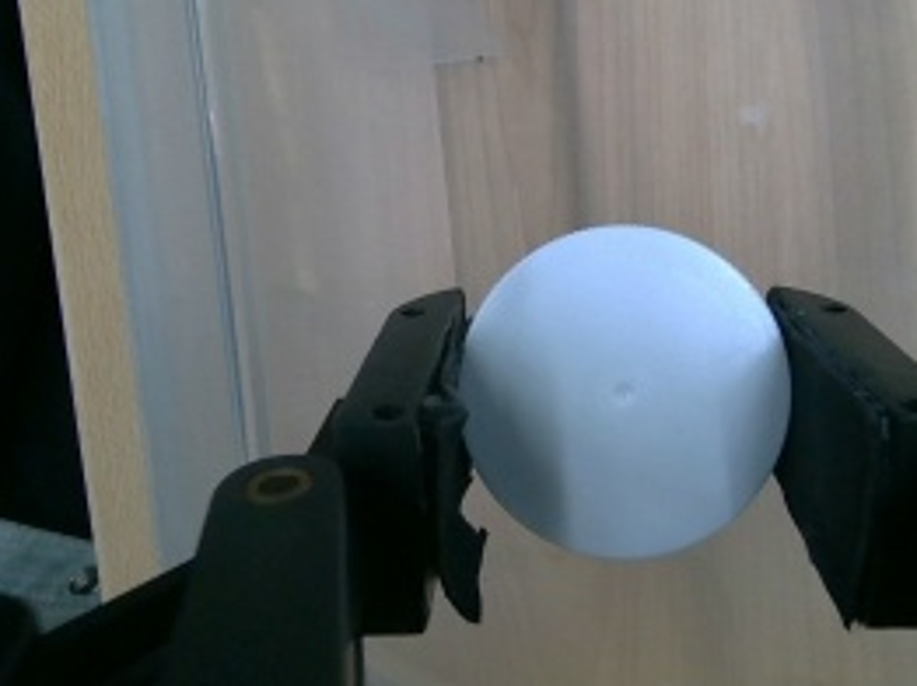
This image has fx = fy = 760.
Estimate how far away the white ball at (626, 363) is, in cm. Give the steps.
Actual span ~ 3.9 cm
Endpoints: (626, 225), (626, 558)
Apparent span = 558 - 225 = 333 px
Depth = focal length * actual span / apparent span = 760 * 3.9 / 333 = 8.9 cm
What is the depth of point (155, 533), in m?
0.188
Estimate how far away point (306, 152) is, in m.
0.176
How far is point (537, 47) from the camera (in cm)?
16.8
